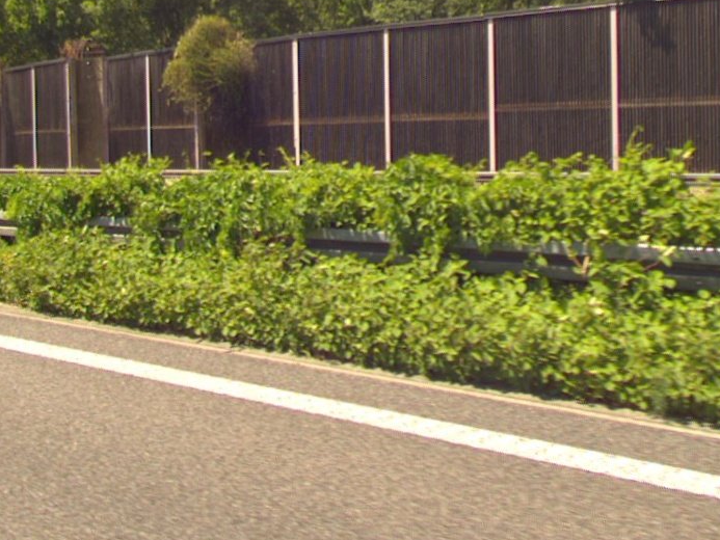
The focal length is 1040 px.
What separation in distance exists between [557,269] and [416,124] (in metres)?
25.7

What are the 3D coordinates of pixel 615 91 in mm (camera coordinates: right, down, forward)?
(7102, -4827, 28830)

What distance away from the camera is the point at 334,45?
1371 inches

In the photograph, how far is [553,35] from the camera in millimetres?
29789

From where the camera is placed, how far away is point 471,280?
8.21m

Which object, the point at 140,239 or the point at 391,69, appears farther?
the point at 391,69

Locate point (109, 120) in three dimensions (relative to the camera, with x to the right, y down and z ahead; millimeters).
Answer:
(-10885, -6280, 44175)

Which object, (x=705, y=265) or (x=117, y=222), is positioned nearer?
(x=705, y=265)

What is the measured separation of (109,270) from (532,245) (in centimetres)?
403

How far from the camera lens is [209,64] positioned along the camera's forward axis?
37838mm

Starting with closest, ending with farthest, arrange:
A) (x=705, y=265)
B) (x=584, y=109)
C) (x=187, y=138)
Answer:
(x=705, y=265) < (x=584, y=109) < (x=187, y=138)

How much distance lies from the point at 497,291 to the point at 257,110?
31.4 m

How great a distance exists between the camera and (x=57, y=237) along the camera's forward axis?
11588 mm

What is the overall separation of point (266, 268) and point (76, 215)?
369 cm

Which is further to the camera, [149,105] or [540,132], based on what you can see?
[149,105]

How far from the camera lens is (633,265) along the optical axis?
286 inches

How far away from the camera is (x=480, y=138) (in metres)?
31.7

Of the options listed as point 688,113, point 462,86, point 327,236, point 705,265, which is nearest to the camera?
point 705,265

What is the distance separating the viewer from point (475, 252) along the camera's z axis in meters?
8.24

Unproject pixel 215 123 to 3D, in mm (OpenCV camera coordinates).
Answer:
(-5397, -5315, 38024)

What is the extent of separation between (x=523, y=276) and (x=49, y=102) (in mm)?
40520

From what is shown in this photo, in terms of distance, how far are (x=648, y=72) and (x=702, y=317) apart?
22.7m

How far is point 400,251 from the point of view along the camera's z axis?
28.7 feet
